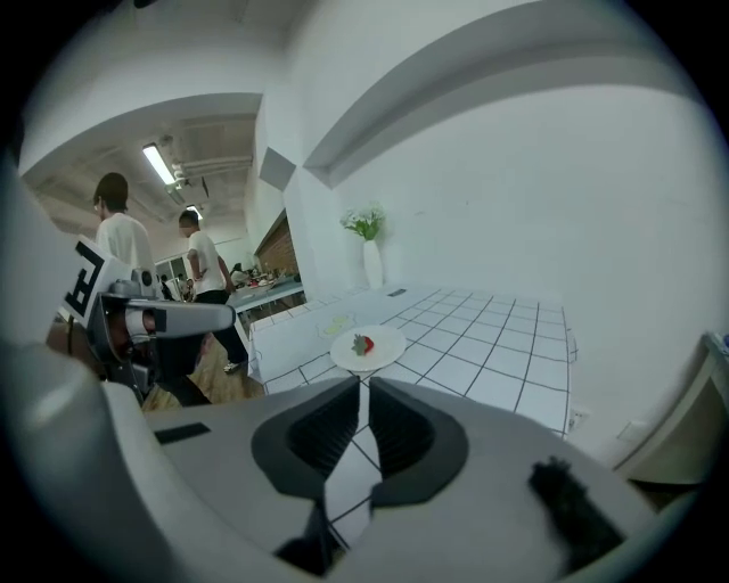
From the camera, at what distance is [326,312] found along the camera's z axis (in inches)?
22.34

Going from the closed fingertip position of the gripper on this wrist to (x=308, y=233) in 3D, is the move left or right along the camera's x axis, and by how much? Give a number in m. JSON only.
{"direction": "left", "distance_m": 0.313}

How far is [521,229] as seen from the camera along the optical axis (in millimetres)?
343

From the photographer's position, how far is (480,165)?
35.8 cm

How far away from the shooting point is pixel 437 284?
60.9cm

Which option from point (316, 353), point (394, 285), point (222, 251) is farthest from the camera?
point (222, 251)

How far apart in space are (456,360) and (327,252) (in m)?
0.86

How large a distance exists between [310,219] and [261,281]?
48.79 inches

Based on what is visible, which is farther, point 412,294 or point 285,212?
point 285,212

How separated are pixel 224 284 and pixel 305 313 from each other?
1.59 meters

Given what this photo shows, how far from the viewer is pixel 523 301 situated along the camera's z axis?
1.235 ft

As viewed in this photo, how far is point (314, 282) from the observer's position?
3.342 feet

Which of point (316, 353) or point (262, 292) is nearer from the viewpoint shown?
point (316, 353)

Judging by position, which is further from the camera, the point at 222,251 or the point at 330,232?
the point at 222,251

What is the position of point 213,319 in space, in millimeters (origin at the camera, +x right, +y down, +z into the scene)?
(-152, 27, 136)

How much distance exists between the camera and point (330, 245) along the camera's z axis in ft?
3.16

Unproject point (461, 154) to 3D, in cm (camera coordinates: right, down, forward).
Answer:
(27.4, -39.8, 37.8)

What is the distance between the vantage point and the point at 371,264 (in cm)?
72.0

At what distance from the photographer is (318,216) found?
35.34 inches

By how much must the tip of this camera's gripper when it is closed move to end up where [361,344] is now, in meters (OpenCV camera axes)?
(-0.002, 0.044, 0.204)

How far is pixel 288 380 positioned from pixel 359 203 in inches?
30.90

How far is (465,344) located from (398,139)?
69.4cm

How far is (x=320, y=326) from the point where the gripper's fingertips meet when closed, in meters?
0.39

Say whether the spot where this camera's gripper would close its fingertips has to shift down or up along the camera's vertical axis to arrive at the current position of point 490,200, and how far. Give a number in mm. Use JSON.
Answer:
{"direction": "up", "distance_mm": 303}

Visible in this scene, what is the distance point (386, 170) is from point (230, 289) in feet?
6.35

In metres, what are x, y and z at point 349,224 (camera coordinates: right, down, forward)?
(-0.072, -0.276, 0.675)

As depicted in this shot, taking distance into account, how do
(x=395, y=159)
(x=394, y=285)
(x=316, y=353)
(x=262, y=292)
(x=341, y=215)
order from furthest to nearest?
(x=262, y=292) > (x=341, y=215) > (x=394, y=285) > (x=395, y=159) > (x=316, y=353)
